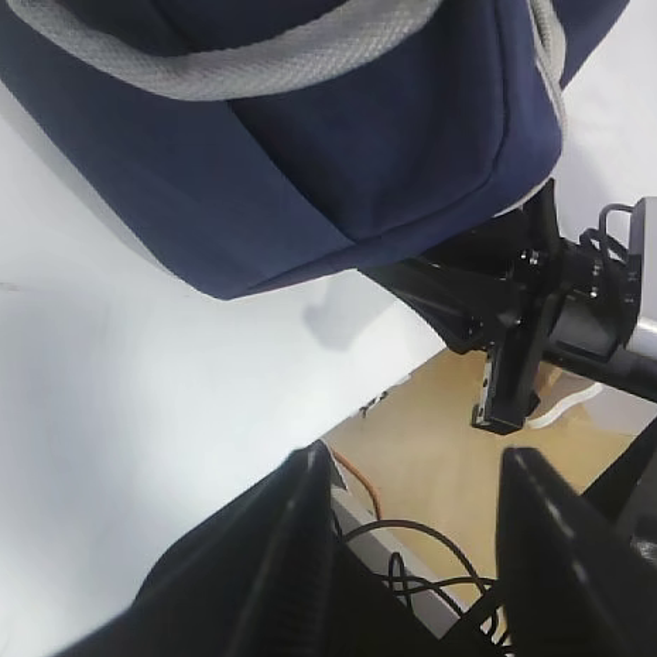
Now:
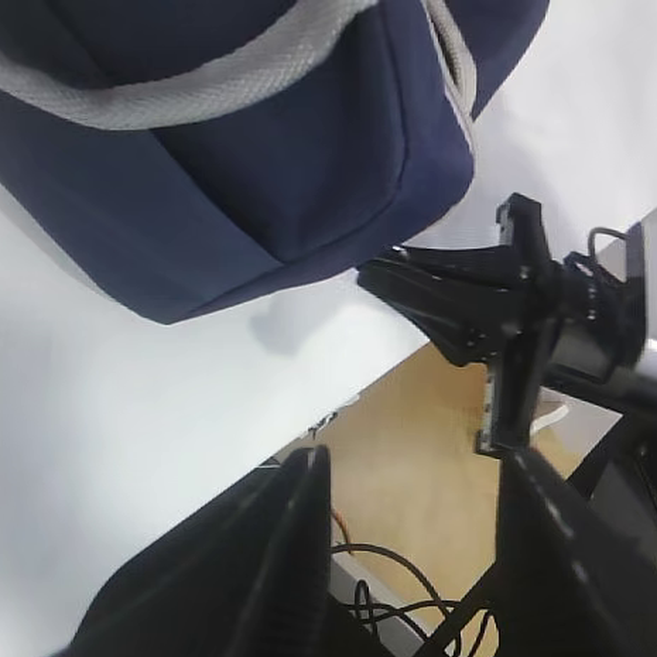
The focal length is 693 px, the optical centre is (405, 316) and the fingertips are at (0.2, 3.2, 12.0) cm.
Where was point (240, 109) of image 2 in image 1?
[325, 80]
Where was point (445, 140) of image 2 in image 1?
[540, 115]
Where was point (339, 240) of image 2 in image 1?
[420, 220]
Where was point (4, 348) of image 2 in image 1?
[62, 320]
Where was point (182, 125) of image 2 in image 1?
[263, 96]
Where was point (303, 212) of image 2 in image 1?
[381, 190]
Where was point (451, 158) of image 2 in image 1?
[543, 135]
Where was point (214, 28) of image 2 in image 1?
out of view
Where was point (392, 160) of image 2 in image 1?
[490, 137]
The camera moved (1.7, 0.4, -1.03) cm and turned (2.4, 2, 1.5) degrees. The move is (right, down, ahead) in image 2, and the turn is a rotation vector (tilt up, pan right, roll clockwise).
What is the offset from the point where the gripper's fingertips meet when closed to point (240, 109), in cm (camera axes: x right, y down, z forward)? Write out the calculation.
Same point in image 1: (325, 80)
Lens distortion: small
Without the rotation = (325, 80) rotated by (-2.4, -2, -1.5) degrees = (296, 113)
Disparity in x = 296 - 240 = 56 px
Pixels from centre = 296 - 405 = -109 px
Depth = (focal length * move right - pixels from centre * move ahead) / disparity = (693 * 1.7 - (-109) * (-1.03)) / 56 = (1178.1 - 112.27) / 56 = 1065.83 / 56 = 19.0 cm
Right of the camera = (x - centre x) * depth / focal length = (240 - 405) * 19.0 / 693 = -4.5 cm
Down from the camera = (y - centre y) * depth / focal length = (109 - 316) * 19.0 / 693 = -5.7 cm
Offset = (right, down, depth) - fingertips = (-4.5, -5.7, 19.0) - (0.2, 3.2, 12.0) = (-4.7, -8.9, 7.0) cm
Is that point where the fingertips would close? no
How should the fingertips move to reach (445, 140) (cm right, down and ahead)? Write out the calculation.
Same point in image 1: (540, 115)
Lens distortion: small
Without the rotation = (540, 115) rotated by (-2.4, -2, -1.5) degrees = (509, 144)
Disparity in x = 509 - 445 = 64 px
Pixels from centre = 509 - 405 = 104 px
Depth = (focal length * move right - pixels from centre * move ahead) / disparity = (693 * 1.7 - 104 * (-1.03)) / 64 = (1178.1 - (-107.12)) / 64 = 1285.22 / 64 = 20.1 cm
Right of the camera = (x - centre x) * depth / focal length = (445 - 405) * 20.1 / 693 = 1.2 cm
Down from the camera = (y - centre y) * depth / focal length = (140 - 316) * 20.1 / 693 = -5.1 cm
Offset = (right, down, depth) - fingertips = (1.2, -5.1, 20.1) - (0.2, 3.2, 12.0) = (1.0, -8.3, 8.1) cm
Is that point where the fingertips would close? no
